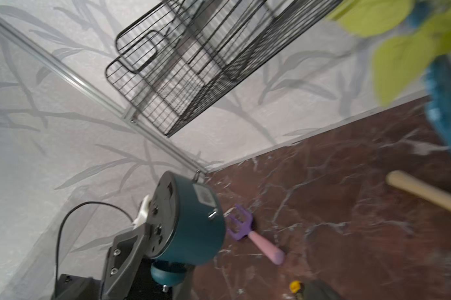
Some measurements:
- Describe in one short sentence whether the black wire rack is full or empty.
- The black wire rack looks empty.
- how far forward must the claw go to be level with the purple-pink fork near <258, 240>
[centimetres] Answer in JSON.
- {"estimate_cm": 29.4}
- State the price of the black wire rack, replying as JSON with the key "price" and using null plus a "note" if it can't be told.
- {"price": null, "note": "The price can't be told from the photo."}
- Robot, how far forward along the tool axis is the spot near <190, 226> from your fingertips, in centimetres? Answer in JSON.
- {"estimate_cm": 8.3}
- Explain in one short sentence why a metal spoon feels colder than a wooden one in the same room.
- Metal conducts heat away from your hand faster than wood does.
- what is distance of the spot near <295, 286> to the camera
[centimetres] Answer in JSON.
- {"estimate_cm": 35.8}
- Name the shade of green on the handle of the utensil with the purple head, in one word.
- Pink
